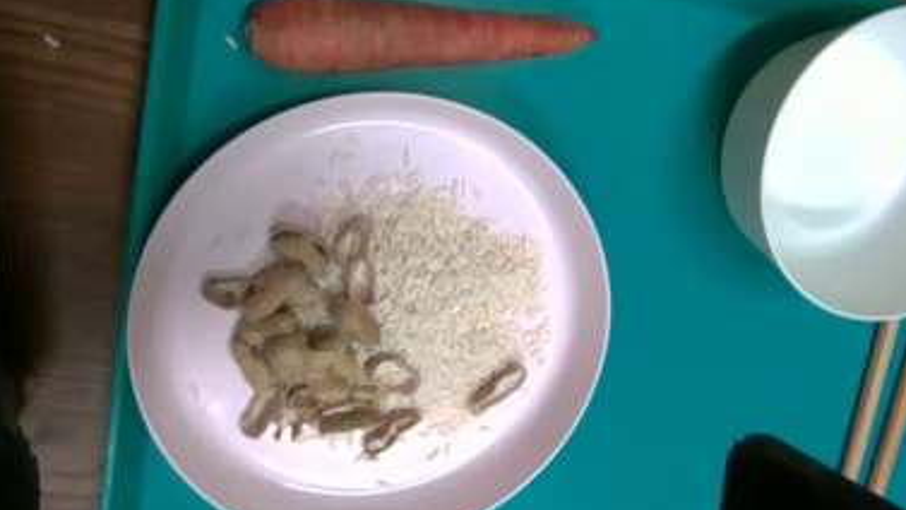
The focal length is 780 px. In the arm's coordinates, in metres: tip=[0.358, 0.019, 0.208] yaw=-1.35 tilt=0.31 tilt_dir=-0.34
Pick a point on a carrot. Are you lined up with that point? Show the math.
Carrot: pixel (328, 32)
Spot straight below the gripper: (290, 171)
Gap right in the picture: about 0.012 m
Gap up in the picture: about 0.051 m
Picture right, in the arm's axes = (cos(yaw), sin(yaw)) = (cos(-1.35), sin(-1.35)) = (0.219, -0.976)
Picture up, in the arm's axes = (-sin(yaw), cos(yaw)) = (0.976, 0.219)
Move = gap right * picture right + gap up * picture up = 0.012 * (0.219, -0.976) + 0.051 * (0.976, 0.219) = (0.052, -0.001) m
Target = tip + move = (0.358, 0.019) + (0.052, -0.001) = (0.410, 0.018) m
Distance to move = sqrt(0.052^2 + (-0.001)^2) = 0.052 m
Lined up (within 0.02 m)? 0.052 >= 0.02, so no
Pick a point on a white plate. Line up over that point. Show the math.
White plate: pixel (323, 499)
Spot straight below the gripper: (290, 171)
Gap right in the picture: about 0.011 m
Gap up in the picture: about -0.140 m
Picture right, in the arm's axes = (cos(yaw), sin(yaw)) = (cos(-1.35), sin(-1.35)) = (0.219, -0.976)
Picture up, in the arm's axes = (-sin(yaw), cos(yaw)) = (0.976, 0.219)
Move = gap right * picture right + gap up * picture up = 0.011 * (0.219, -0.976) + (-0.140) * (0.976, 0.219) = (-0.134, -0.041) m
Target = tip + move = (0.358, 0.019) + (-0.134, -0.041) = (0.224, -0.022) m
Distance to move = sqrt((-0.134)^2 + (-0.041)^2) = 0.140 m
Lined up to begin with (within 0.02 m)? 0.140 >= 0.02, so no
